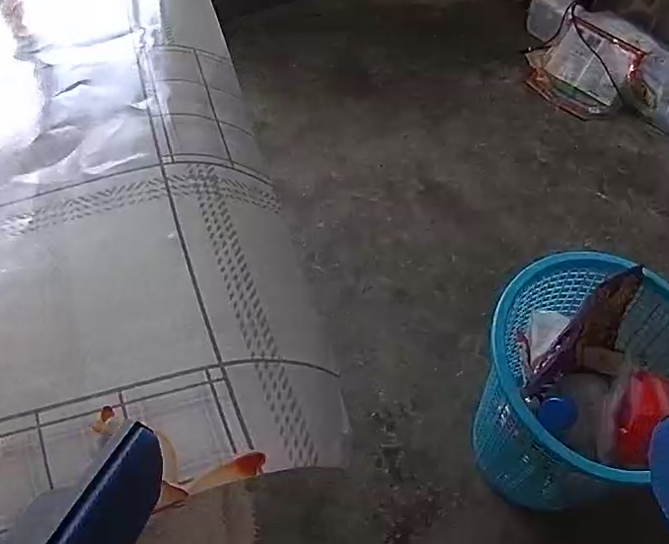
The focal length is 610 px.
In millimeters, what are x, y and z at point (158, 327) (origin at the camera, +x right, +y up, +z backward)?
(-60, -19, -201)

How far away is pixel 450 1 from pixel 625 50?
455 mm

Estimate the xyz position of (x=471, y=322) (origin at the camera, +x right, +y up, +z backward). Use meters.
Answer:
(0.182, -0.068, -0.797)

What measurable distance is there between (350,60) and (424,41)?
7.54 inches

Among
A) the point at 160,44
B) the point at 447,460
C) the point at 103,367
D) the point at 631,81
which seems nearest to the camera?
the point at 103,367

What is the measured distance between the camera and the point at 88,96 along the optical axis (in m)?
0.278

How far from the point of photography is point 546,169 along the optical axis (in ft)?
3.300

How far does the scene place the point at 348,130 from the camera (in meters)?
1.017

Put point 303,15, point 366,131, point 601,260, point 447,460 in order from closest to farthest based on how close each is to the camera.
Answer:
1. point 601,260
2. point 447,460
3. point 366,131
4. point 303,15

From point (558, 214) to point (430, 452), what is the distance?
47.2cm

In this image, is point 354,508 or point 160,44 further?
point 354,508

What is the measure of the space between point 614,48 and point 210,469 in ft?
4.149

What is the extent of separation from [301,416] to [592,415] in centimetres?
39.5

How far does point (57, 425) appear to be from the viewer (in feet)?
0.573

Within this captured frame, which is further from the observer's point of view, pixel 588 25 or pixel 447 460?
pixel 588 25

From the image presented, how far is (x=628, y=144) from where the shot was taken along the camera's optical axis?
3.539 feet

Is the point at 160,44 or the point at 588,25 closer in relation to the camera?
the point at 160,44

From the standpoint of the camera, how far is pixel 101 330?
0.198m

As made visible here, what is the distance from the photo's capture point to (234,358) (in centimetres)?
19.8

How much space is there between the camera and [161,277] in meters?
0.214

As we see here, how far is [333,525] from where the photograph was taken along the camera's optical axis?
0.621 m

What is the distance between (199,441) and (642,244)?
923 mm

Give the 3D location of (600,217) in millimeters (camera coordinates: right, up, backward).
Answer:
(441, 90, -943)
